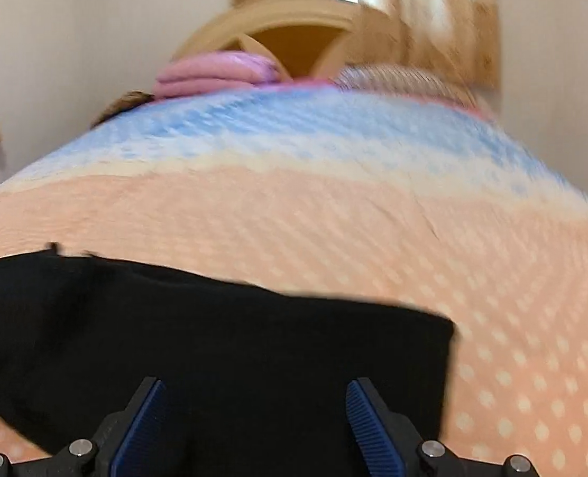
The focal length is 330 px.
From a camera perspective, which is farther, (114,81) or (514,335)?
(114,81)

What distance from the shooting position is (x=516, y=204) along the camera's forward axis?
36.0 centimetres

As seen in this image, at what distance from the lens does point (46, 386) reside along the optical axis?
0.444 feet

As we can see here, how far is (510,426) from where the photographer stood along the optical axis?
0.117 metres

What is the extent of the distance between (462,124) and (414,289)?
849 mm

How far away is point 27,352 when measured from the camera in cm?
15.4

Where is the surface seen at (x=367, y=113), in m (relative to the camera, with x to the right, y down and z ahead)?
(0.202, -0.342, 0.826)

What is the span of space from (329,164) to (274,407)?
38.6cm

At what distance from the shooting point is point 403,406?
11.8 cm

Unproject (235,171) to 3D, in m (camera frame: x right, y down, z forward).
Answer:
(-0.079, -0.095, 0.442)

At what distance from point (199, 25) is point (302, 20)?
0.642 metres

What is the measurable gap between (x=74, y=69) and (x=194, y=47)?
0.861m

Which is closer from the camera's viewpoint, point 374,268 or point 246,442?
point 246,442

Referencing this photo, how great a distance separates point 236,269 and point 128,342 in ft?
0.325

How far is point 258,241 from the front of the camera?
0.269 metres

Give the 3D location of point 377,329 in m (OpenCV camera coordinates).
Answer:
(0.041, 0.042, 0.148)

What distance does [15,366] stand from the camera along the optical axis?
146 millimetres

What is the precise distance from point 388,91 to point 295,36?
66.3cm

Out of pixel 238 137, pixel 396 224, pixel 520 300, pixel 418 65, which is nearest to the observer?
pixel 520 300

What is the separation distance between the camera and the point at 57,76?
151.9 centimetres

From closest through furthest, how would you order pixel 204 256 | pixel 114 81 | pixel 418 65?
pixel 204 256, pixel 418 65, pixel 114 81

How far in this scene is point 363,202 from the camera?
0.344 metres
